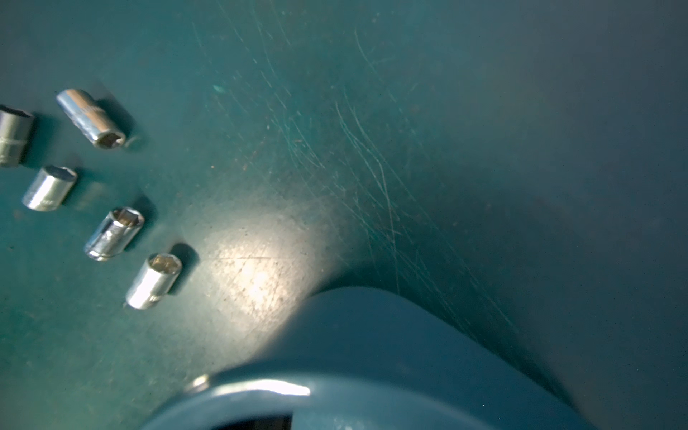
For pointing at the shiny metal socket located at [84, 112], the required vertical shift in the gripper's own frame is up.
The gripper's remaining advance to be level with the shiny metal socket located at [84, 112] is 0.045 m.
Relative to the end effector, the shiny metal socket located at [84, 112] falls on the left.
